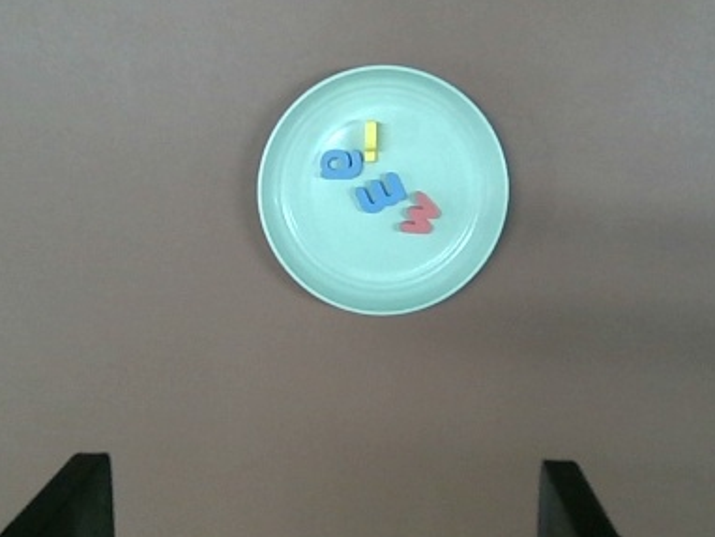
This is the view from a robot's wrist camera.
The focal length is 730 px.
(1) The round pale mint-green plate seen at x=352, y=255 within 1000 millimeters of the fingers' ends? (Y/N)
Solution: Y
